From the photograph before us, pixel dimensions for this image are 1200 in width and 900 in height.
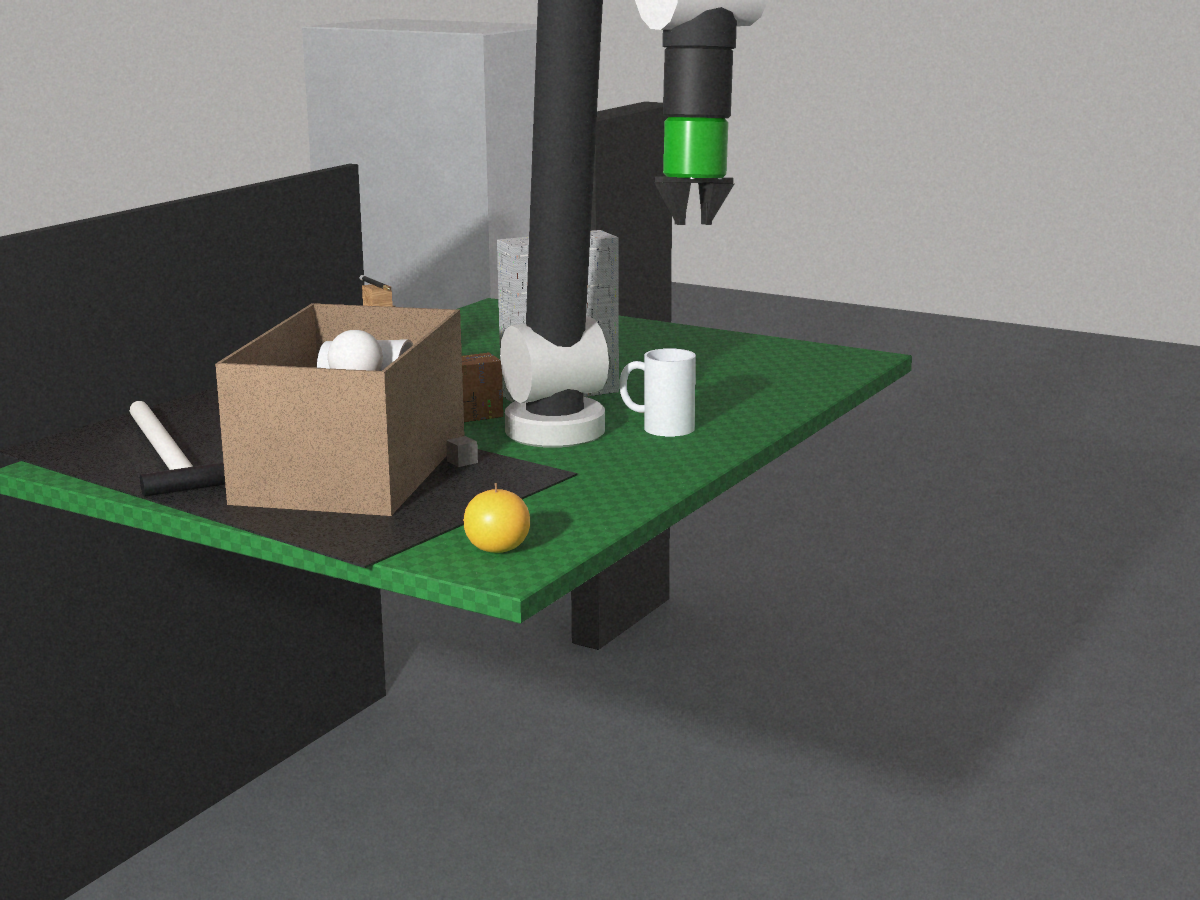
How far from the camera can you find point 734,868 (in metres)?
2.756

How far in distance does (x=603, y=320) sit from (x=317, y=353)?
409 mm

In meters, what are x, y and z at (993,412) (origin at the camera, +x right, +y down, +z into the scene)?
(1.225, -0.117, 5.177)

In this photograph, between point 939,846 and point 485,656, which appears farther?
point 485,656

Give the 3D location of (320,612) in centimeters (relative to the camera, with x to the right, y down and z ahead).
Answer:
(-52.7, 30.7, 313.7)

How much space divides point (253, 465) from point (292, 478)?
0.159 ft

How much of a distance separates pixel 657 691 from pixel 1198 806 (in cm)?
104.6

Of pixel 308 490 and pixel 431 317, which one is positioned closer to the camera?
pixel 308 490

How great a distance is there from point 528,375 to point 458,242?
7.423 ft

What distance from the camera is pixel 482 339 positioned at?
2664 mm

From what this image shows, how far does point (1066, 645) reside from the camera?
3566 millimetres

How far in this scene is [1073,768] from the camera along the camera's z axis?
3.063 metres

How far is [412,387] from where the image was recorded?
1945 mm

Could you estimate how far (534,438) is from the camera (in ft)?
7.000

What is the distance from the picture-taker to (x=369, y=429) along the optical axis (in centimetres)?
186.7

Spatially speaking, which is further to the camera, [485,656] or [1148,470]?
[1148,470]

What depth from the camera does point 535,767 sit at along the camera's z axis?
10.107ft
